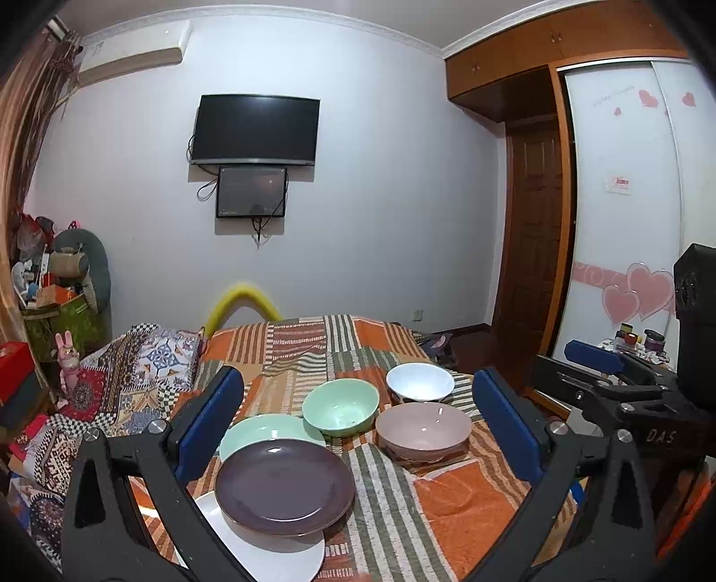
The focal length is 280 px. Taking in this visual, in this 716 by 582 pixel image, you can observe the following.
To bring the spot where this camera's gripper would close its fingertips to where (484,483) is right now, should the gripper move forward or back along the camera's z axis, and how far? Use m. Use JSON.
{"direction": "forward", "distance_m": 0.169}

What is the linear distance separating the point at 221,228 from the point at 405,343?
1.197 metres

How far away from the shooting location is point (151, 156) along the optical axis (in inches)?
44.22

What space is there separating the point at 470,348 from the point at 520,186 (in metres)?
1.482

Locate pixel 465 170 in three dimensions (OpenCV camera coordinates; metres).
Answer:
(0.886, -0.991, 2.017)

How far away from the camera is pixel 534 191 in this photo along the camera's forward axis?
1.855 metres

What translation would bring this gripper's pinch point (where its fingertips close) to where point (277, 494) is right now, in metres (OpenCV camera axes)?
(-0.113, 0.249, 0.162)

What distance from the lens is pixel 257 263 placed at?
1.559 metres

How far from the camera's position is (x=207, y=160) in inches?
48.40

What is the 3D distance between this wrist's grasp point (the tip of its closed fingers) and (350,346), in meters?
0.721

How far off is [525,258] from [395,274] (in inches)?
45.33

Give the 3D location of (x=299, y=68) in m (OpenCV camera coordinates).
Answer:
(-0.384, -1.429, 1.323)

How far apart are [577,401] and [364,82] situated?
6.739 ft

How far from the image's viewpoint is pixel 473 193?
6.893 feet

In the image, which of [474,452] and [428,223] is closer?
[474,452]

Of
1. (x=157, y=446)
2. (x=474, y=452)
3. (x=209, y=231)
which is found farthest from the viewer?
(x=209, y=231)

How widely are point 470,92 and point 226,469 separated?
240.2 centimetres

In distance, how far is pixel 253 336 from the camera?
87.9cm

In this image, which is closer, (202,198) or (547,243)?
(202,198)

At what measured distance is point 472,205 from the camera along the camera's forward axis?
2127 millimetres

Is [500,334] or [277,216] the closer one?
[277,216]

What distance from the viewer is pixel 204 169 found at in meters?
1.293

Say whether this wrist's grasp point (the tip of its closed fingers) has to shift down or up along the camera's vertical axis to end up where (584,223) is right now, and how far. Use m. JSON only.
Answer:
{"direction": "up", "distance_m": 0.378}

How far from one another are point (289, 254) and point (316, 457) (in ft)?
4.559

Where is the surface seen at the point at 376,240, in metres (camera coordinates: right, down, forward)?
(0.118, -0.331, 1.840)

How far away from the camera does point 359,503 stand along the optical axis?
0.294 metres

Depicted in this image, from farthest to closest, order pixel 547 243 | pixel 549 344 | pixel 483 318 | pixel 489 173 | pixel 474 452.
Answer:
pixel 483 318 > pixel 489 173 > pixel 547 243 > pixel 549 344 > pixel 474 452
